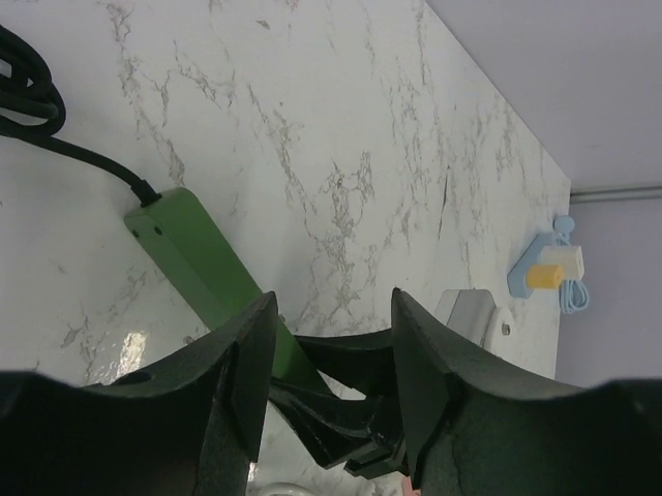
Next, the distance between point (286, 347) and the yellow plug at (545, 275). Roughly 499 mm.
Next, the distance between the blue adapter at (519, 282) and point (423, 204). Roughly 277 mm.
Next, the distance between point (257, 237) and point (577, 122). Roughly 625 mm.
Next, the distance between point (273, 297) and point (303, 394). Roughly 142 mm.
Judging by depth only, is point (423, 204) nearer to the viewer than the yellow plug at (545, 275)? yep
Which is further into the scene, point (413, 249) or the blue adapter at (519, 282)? Probably the blue adapter at (519, 282).
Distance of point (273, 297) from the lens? The camera is 138 mm from point (273, 297).
